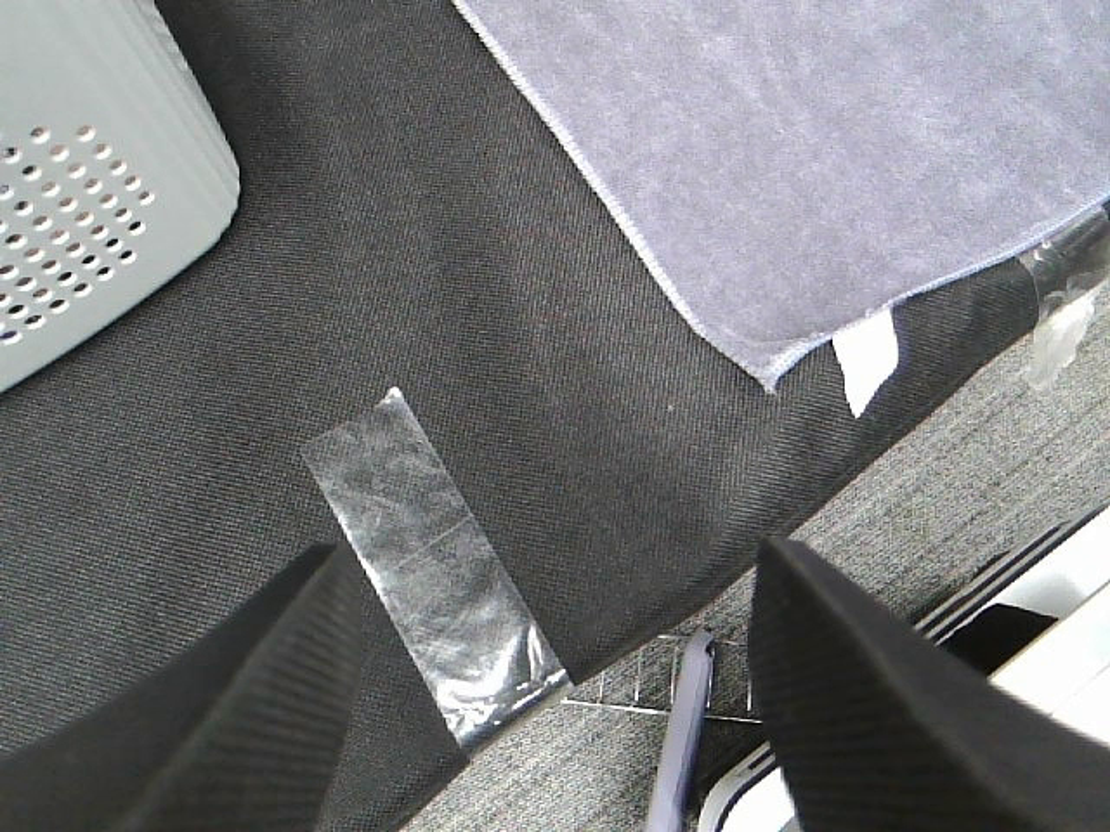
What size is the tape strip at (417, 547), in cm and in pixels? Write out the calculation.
Actual size ~ 13.0 cm
Edges: (345, 423), (518, 718)
Size in the image = sqrt((518 - 345)**2 + (718 - 423)**2) = 342 px
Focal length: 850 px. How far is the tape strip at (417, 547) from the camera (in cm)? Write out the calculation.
Depth = focal length * actual size / size in the image = 850 * 13.0 / 342 = 32.3 cm
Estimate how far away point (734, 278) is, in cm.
35.6
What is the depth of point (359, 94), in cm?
39.7
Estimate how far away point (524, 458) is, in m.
0.336
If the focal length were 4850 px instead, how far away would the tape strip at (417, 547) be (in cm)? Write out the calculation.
Depth = focal length * actual size / size in the image = 4850 * 13.0 / 342 = 184.4 cm
